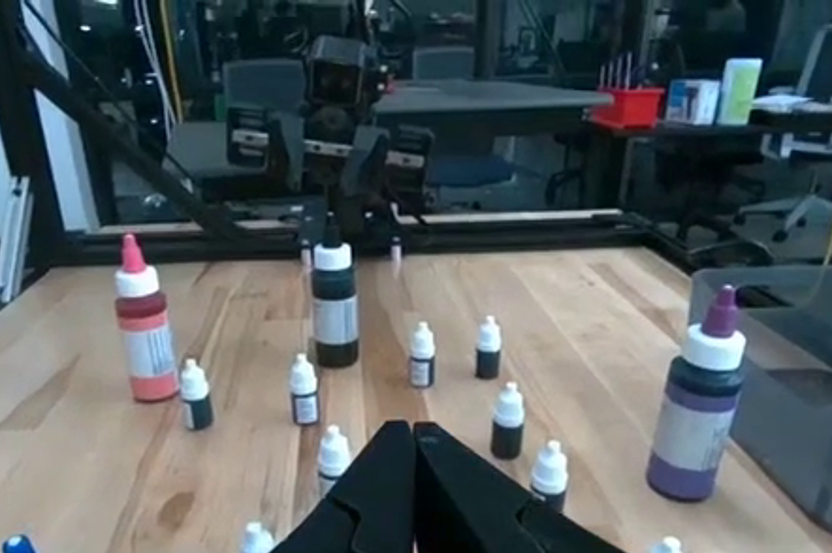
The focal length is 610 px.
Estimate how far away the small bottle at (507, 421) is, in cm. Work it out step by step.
Actual size ≈ 4.7 cm
Endpoints: (504, 458), (512, 383)
Apparent size = √((512 − 504)² + (458 − 383)²) = 75 px
Distance = focal length × actual size / apparent size = 610 × 4.7 / 75 = 38.2 cm
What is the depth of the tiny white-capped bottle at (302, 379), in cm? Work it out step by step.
Actual size ≈ 4.8 cm
Endpoints: (301, 354), (306, 424)
Apparent size = √((306 − 301)² + (424 − 354)²) = 70 px
Distance = focal length × actual size / apparent size = 610 × 4.8 / 70 = 41.8 cm
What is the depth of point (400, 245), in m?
0.727
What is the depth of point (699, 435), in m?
0.314
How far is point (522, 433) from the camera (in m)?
0.370
